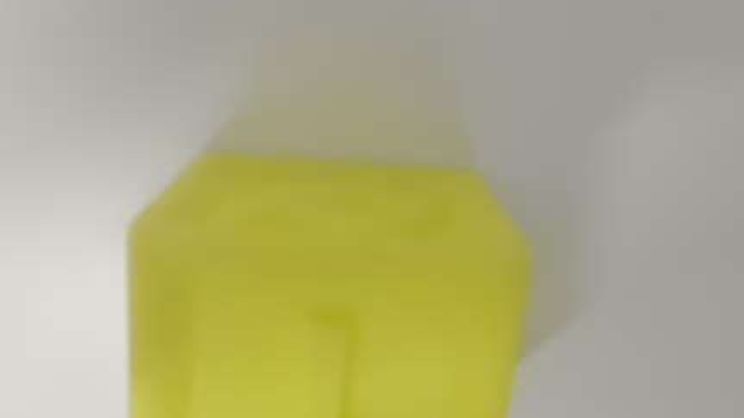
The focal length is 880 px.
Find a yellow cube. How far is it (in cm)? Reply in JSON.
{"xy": [326, 307], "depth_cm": 12.0}
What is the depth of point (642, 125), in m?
0.163
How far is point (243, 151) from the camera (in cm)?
16.5
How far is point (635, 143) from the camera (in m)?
0.164
